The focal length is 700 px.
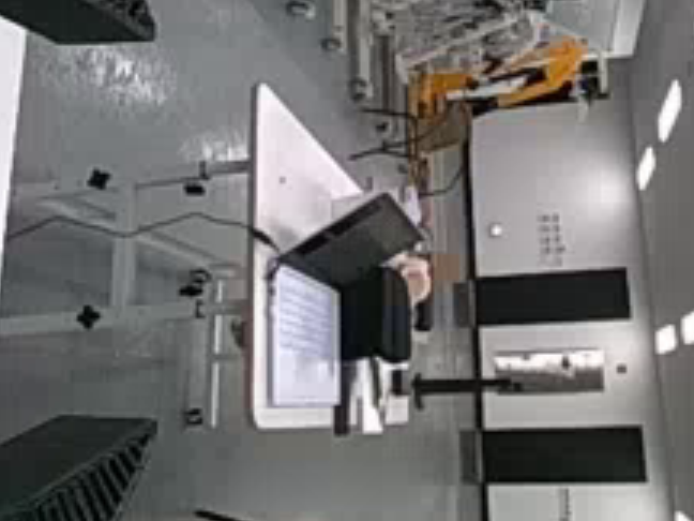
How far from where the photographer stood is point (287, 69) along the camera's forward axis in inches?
133.22

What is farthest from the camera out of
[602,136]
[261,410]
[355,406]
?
[602,136]

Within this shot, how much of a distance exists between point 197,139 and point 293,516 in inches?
66.13

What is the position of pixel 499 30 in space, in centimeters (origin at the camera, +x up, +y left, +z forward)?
(173.1, -115.1, 508.9)

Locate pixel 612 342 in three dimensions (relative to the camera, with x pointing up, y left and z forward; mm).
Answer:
(-968, -3135, 8052)

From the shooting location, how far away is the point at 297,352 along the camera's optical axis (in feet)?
4.180

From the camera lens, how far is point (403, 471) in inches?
208.81

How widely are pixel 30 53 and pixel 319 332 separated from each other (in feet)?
3.210

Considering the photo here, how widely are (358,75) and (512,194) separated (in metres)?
4.069

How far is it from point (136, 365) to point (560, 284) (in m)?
6.885

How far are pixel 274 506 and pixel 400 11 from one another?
3.824m

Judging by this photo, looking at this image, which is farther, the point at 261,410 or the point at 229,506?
the point at 229,506

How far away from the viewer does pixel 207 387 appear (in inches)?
92.02

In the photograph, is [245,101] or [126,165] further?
[245,101]

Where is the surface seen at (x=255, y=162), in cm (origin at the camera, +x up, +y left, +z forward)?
(16.8, 15.3, 120.0)

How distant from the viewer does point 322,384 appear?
1.393 metres

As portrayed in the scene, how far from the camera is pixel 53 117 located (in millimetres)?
1747

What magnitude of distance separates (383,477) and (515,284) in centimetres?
417.2

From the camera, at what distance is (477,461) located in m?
8.421

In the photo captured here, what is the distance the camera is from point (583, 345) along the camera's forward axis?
26.704 ft

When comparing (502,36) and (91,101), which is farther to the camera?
(502,36)

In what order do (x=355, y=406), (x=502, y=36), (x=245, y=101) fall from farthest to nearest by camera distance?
(x=502, y=36) → (x=245, y=101) → (x=355, y=406)

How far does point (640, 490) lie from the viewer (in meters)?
7.899
